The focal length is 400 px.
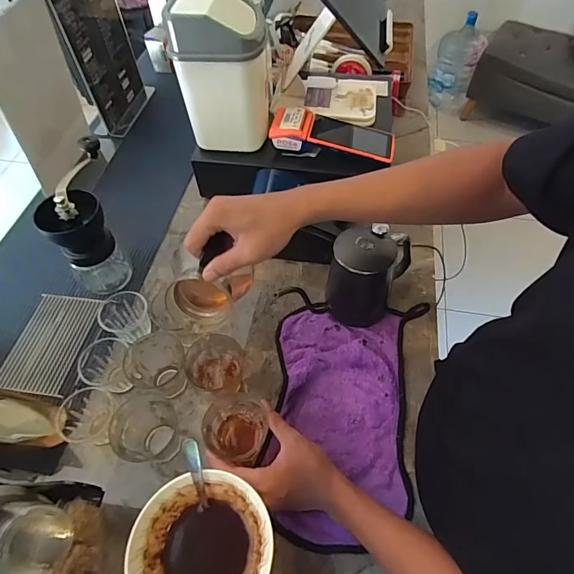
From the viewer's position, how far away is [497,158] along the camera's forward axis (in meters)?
0.391

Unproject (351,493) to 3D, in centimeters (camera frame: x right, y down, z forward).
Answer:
(7.1, 22.8, 43.5)

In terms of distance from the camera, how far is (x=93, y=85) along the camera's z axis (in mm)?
859

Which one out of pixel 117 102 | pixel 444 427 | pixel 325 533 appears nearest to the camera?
pixel 444 427

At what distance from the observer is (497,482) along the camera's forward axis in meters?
0.271

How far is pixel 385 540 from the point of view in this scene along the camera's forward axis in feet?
1.269

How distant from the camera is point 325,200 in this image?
415mm

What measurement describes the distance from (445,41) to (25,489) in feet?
9.074

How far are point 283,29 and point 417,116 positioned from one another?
1.193 ft

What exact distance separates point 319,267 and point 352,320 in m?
0.126

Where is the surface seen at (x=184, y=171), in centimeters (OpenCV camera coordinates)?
(-27.3, -31.0, 107.0)

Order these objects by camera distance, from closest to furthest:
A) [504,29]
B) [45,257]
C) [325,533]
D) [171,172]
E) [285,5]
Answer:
1. [325,533]
2. [45,257]
3. [171,172]
4. [285,5]
5. [504,29]

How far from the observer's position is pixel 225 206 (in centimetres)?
40.7

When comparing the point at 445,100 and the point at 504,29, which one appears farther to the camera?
the point at 445,100

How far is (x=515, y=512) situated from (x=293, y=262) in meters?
0.511

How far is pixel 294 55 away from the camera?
2.539 feet

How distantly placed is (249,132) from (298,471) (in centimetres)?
56.2

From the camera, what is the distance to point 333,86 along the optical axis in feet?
2.686

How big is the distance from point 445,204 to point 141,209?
0.777 metres

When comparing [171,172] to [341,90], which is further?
[171,172]

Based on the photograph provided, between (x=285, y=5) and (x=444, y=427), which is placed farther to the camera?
(x=285, y=5)

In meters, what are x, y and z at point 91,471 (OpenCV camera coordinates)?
(-0.259, 0.245, 0.533)

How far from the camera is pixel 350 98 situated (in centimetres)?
79.1
